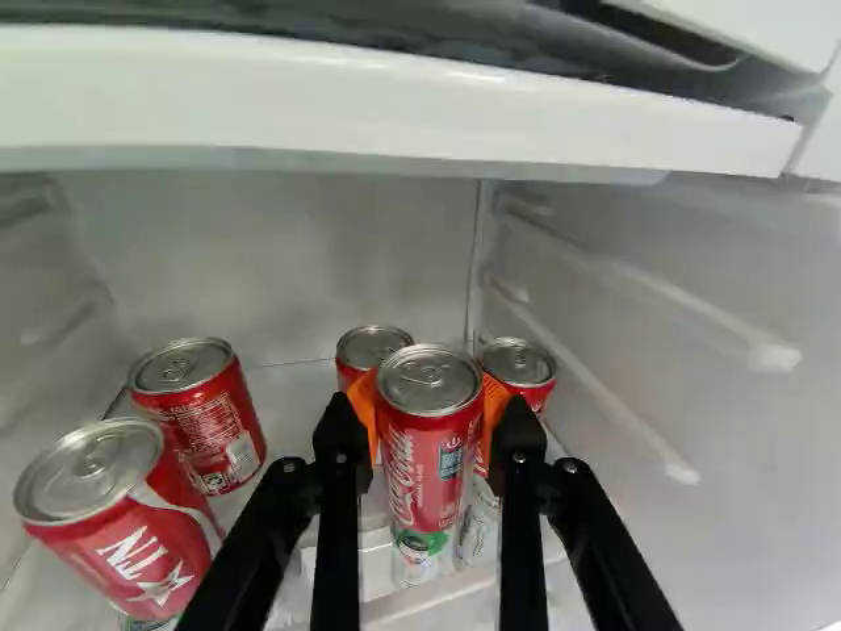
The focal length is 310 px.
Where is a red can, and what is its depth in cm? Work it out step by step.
Pixel: (427, 381)
Endpoints: (383, 438), (476, 438)
Span in the image = 476 - 383 = 93 px
True span: about 4.8 cm
Depth = focal length * true span / span in the image = 310 * 4.8 / 93 = 16.0 cm
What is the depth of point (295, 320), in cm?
38.0
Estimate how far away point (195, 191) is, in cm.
29.6
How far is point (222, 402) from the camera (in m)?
0.20
